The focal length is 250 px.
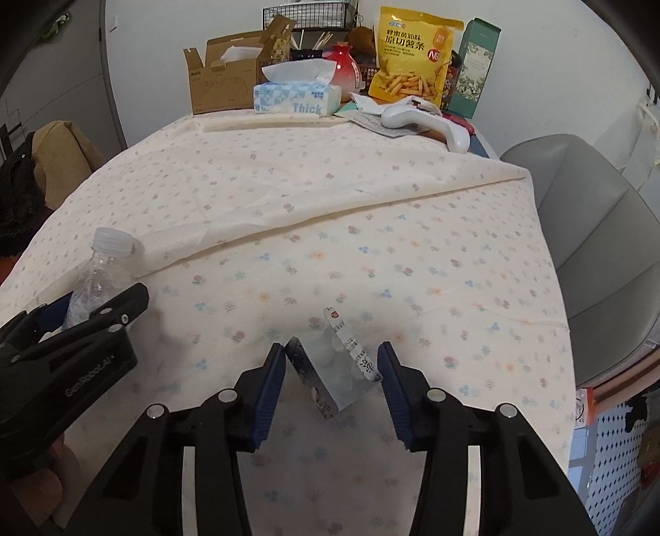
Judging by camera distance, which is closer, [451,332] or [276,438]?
[276,438]

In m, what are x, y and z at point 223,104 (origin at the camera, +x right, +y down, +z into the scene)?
(-0.213, -0.358, 0.384)

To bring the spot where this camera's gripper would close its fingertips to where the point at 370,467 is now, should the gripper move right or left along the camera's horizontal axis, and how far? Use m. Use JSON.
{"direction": "right", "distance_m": 0.020}

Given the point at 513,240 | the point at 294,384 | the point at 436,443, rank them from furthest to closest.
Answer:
the point at 513,240 → the point at 294,384 → the point at 436,443

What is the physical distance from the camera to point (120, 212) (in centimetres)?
20.5

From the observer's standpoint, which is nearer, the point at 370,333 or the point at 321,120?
the point at 370,333

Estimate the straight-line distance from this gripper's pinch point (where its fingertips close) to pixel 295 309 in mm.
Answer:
41

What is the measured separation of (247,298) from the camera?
0.520 feet

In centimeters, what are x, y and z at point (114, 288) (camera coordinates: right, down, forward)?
(-14.7, 0.4, 12.6)

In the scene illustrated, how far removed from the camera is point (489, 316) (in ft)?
0.535

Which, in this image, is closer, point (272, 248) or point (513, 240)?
point (272, 248)

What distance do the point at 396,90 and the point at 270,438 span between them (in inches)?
27.26

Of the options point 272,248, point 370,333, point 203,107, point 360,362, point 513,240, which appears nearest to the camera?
point 360,362

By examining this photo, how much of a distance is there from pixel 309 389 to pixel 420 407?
0.068 meters

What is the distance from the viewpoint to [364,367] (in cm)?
10.6

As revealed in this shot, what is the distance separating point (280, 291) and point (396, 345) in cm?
8.1

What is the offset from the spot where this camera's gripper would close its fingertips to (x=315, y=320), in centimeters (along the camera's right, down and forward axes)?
(-1.0, -1.4, 2.4)

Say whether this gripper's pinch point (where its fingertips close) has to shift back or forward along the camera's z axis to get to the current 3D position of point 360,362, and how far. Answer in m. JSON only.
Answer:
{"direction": "back", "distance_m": 0.024}

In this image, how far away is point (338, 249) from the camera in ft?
0.619

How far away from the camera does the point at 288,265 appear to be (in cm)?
17.6

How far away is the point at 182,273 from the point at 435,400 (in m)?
0.177

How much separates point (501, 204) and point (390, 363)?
0.291 m

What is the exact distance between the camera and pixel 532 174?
0.360 m

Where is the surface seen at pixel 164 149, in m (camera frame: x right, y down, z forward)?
(-0.252, -0.204, 0.286)

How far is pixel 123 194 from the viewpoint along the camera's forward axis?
0.224m

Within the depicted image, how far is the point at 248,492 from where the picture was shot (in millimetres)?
91

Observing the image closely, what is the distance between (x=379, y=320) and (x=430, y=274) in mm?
60
